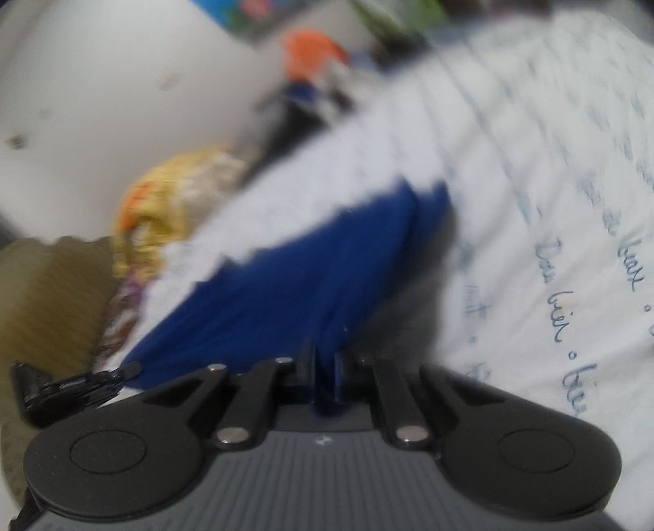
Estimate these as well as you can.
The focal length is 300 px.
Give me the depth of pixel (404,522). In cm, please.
3.3 cm

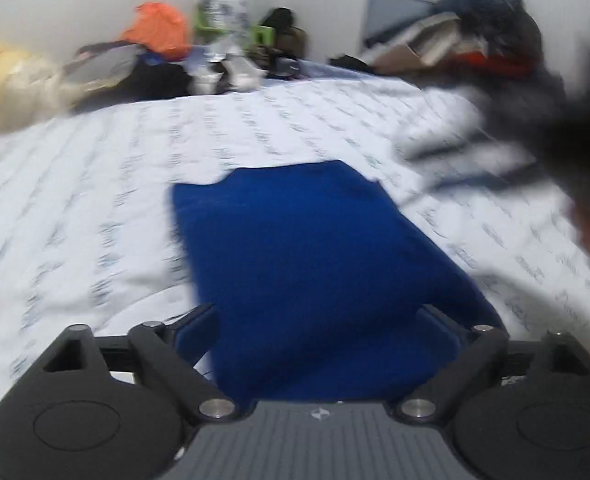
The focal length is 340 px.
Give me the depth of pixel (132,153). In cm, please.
42.5 cm

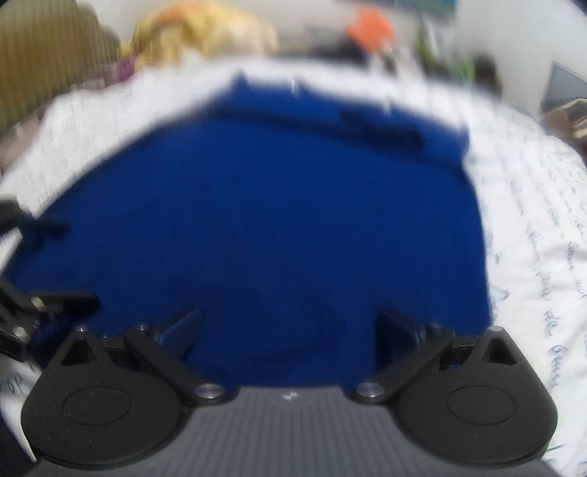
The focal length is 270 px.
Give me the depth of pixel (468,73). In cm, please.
179.6 cm

